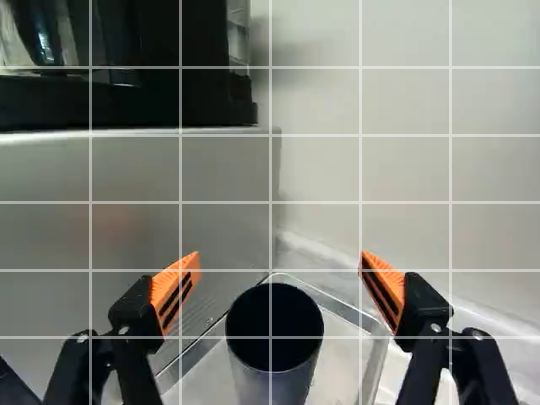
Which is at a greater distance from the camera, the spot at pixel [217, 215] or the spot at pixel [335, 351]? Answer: spot at pixel [335, 351]
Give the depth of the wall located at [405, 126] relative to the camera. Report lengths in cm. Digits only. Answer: 29
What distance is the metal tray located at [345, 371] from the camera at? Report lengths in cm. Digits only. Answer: 30
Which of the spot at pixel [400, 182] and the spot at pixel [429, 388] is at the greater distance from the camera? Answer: spot at pixel [400, 182]
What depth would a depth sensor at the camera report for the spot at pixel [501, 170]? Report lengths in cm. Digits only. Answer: 25
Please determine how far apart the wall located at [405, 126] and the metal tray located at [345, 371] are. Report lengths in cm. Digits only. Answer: 37
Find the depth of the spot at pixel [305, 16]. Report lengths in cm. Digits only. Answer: 32
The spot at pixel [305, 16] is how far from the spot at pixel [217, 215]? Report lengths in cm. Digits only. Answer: 35
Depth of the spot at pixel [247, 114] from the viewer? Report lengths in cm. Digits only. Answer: 29
